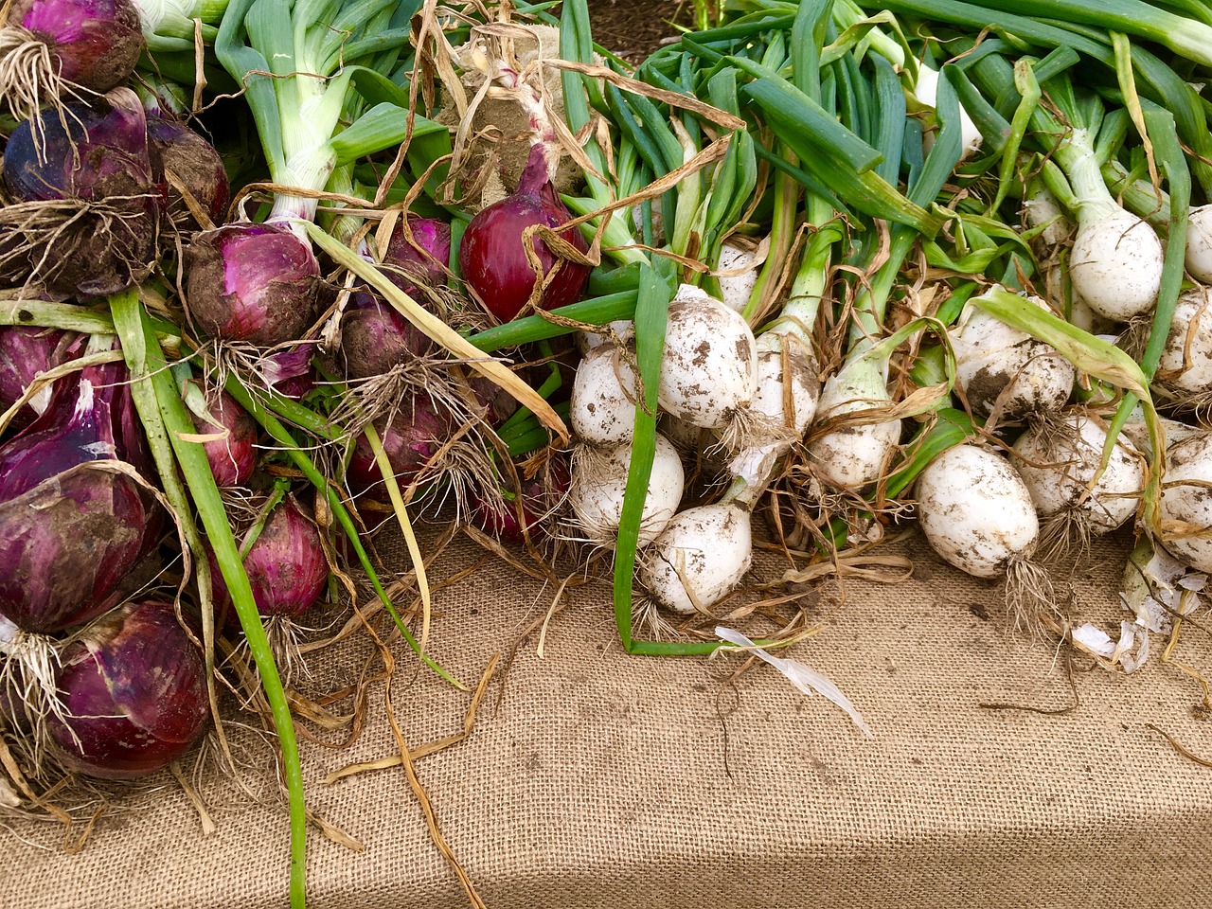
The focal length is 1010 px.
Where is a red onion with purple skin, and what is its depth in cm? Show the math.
Position in the image: (130, 695)
Edge pixels: (90, 775), (171, 605)
Apparent size = √((171 - 90)² + (775 - 605)²) = 188 px
Physical size ≈ 7.9 cm
Distance = focal length · physical size / apparent size = 1010 · 7.9 / 188 = 42.4 cm
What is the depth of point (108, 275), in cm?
42.5
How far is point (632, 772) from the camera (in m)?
0.46
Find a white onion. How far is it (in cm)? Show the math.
Position in the image: (705, 360)
Edge pixels: (698, 289), (710, 428)
Apparent size = √((710 - 698)² + (428 - 289)²) = 140 px
Physical size ≈ 6.6 cm
Distance = focal length · physical size / apparent size = 1010 · 6.6 / 140 = 47.6 cm
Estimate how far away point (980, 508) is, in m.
0.53
